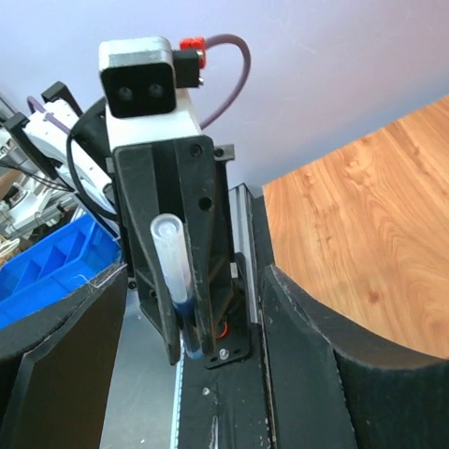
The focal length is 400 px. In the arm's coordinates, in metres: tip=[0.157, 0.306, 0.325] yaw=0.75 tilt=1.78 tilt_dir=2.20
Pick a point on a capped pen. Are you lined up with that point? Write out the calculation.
Capped pen: at (171, 257)
Where the gripper would land if it went straight down: (194, 275)
Offset right in the image ≈ -0.004 m
Offset up in the image ≈ 0.004 m
Image right, in the arm's axes = (cos(yaw), sin(yaw)) = (cos(0.75), sin(0.75)) = (0.732, 0.682)
Image up, in the arm's axes = (-sin(yaw), cos(yaw)) = (-0.682, 0.732)
Move = offset right × image right + offset up × image up = -0.004 × (0.732, 0.682) + 0.004 × (-0.682, 0.732) = (-0.006, 0.000) m
Goal = tip + move = (0.157, 0.306) + (-0.006, 0.000) = (0.151, 0.306) m
Distance to move = √((-0.006)² + 0.000²) = 0.006 m
Lined up (within 0.02 m)? 0.006 < 0.02, so yes
